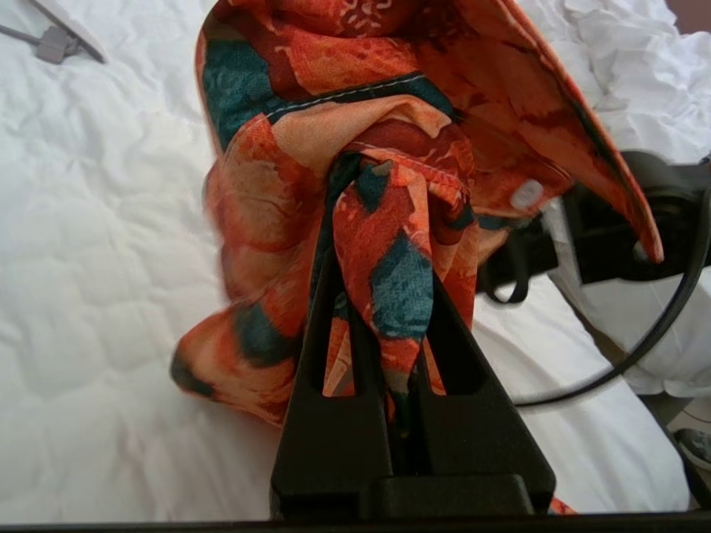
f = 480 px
does the camera sit more than 20cm from the spot at (104, 189)
yep
does the camera sit more than 70cm from the spot at (144, 300)
nope
does the camera sit more than 20cm from the spot at (104, 117)
yep
